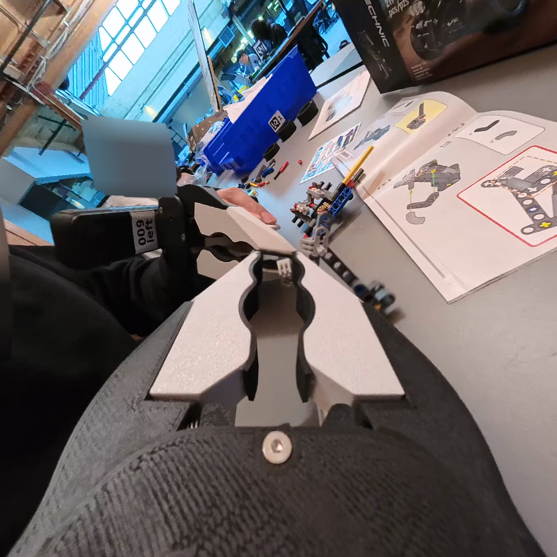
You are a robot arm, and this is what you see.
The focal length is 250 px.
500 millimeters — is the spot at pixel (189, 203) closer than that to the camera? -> yes
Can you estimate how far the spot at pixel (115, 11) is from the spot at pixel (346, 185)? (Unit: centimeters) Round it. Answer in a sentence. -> Taking depth into account, the spot at pixel (346, 185) and the spot at pixel (115, 11) are 684 centimeters apart.
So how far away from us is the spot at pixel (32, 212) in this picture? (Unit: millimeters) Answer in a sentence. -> Relative to the camera, the spot at pixel (32, 212) sits at a depth of 4032 millimeters.
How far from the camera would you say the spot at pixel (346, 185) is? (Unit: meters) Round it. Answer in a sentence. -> The spot at pixel (346, 185) appears at a camera distance of 0.23 meters.
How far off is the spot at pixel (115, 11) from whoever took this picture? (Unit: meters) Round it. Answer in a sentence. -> In this image, the depth of the spot at pixel (115, 11) is roughly 4.28 meters.
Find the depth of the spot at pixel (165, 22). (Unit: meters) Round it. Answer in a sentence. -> The z-distance from the camera to the spot at pixel (165, 22) is 4.64 meters.
